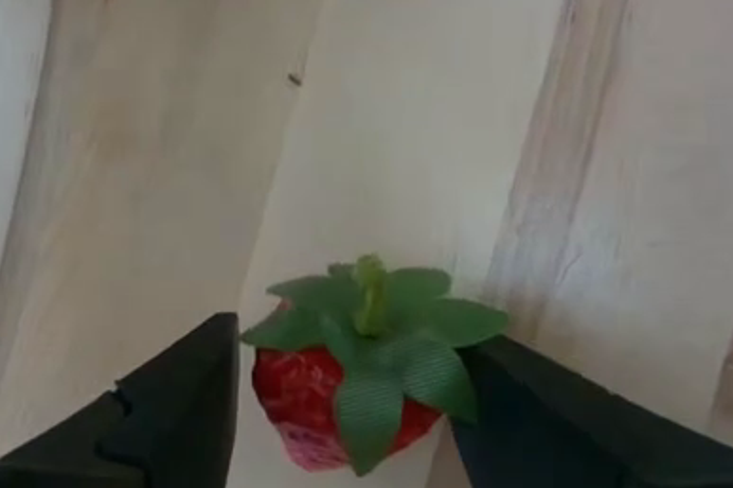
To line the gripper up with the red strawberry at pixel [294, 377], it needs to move nine millimetres left.
